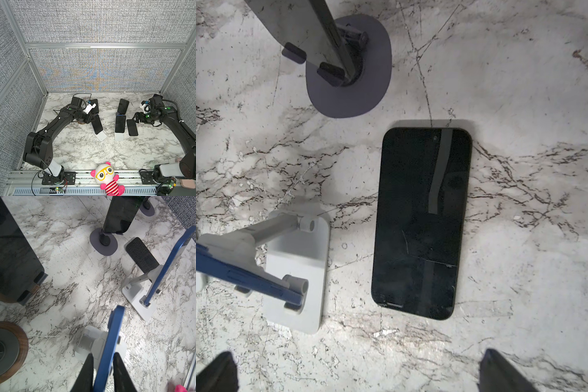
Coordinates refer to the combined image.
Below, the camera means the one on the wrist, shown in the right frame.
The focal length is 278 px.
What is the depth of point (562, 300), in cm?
20.5
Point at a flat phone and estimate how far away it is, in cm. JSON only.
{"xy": [421, 222], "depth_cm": 22.7}
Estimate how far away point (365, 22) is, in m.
0.242
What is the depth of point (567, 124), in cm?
19.8
